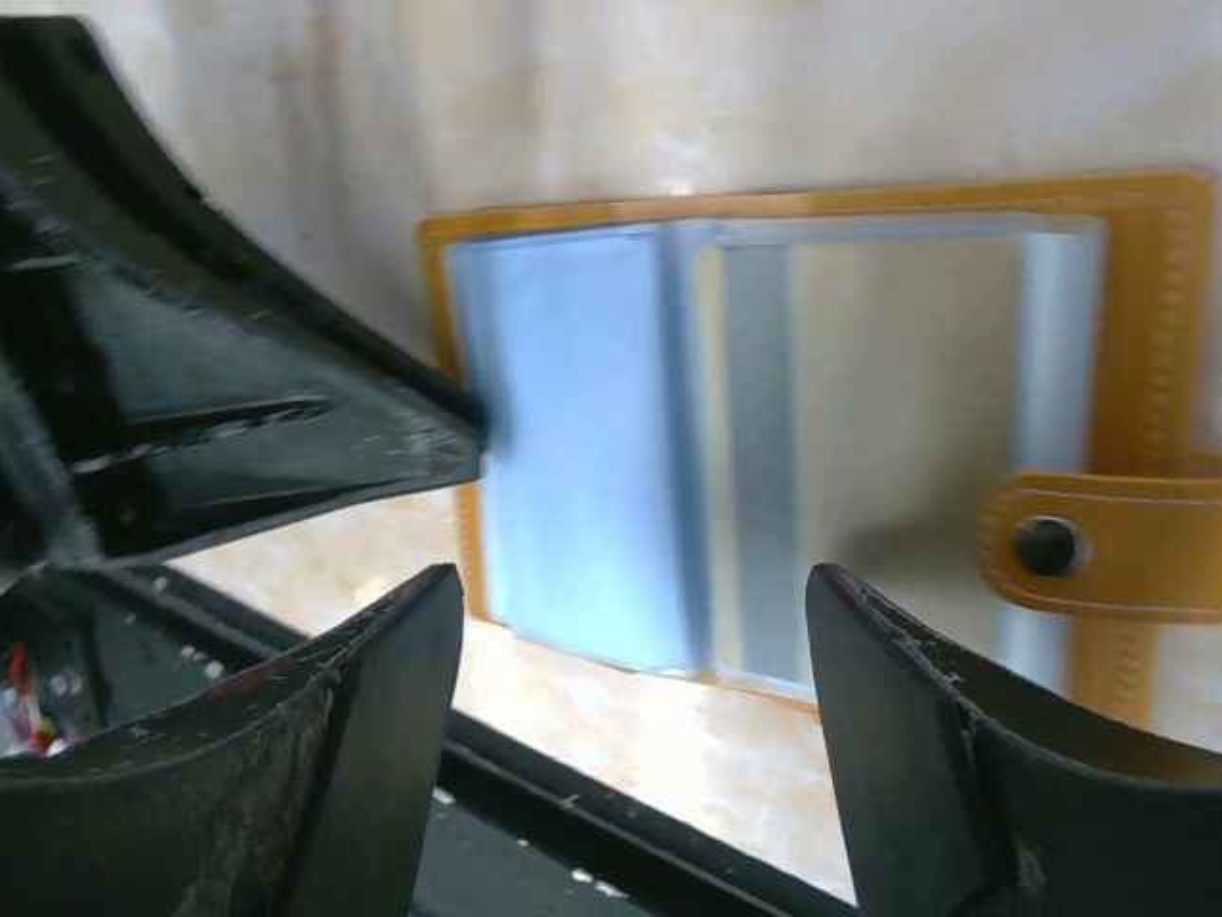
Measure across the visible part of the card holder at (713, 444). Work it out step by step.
Real size ≈ 14.3 cm
Edges: (479, 482), (1185, 445)
Size in the image = √((1185 - 479)² + (482 - 445)²) = 707 px
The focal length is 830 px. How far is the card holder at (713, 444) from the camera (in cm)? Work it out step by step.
Depth = focal length · real size / size in the image = 830 · 14.3 / 707 = 16.8 cm
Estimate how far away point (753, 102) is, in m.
0.15
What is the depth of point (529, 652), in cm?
22.1
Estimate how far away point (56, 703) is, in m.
0.41
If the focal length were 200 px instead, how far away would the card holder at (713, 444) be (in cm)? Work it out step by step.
Depth = focal length · real size / size in the image = 200 · 14.3 / 707 = 4.0 cm
